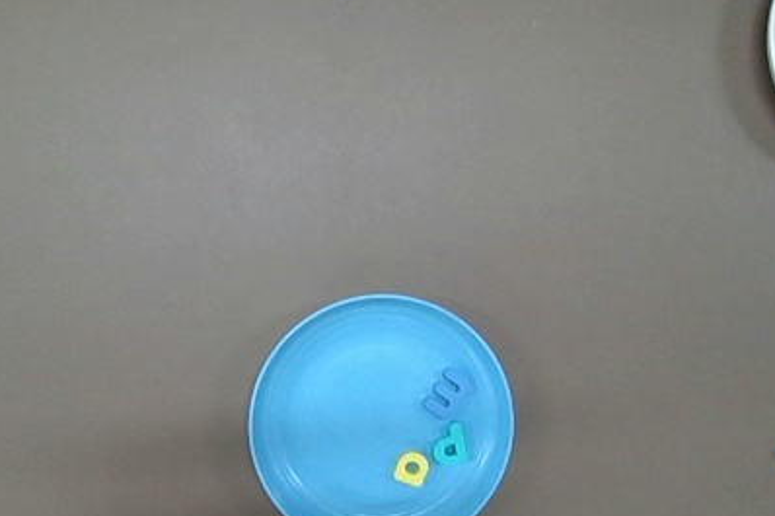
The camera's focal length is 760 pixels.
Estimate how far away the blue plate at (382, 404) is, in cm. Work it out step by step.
Actual span ≈ 19.6 cm
Opposite edges: (250, 424), (513, 424)
Span in pixels = 513 − 250 = 263 px
Depth = focal length × actual span ÷ span in pixels = 760 × 19.6 ÷ 263 = 56.6 cm
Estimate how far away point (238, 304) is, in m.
0.575
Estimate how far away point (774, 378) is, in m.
0.589
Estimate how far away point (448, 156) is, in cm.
57.1
